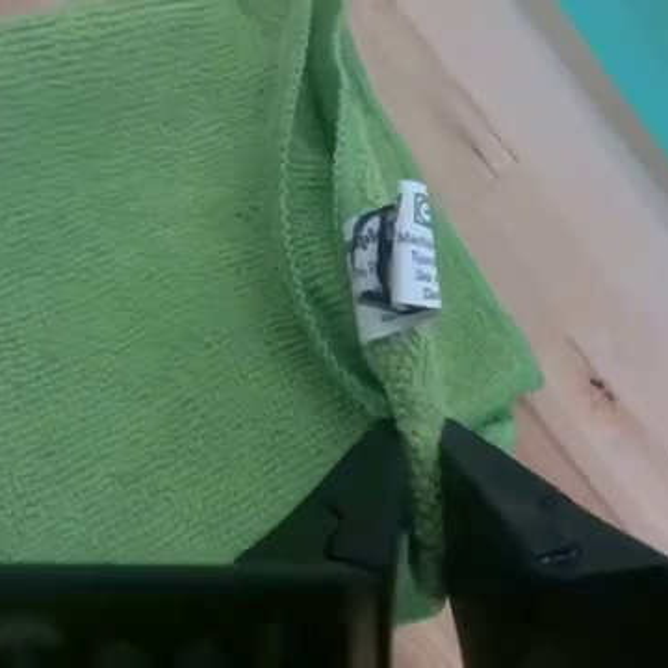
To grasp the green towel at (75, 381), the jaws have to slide left.
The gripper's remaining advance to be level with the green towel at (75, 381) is 2.4 centimetres.
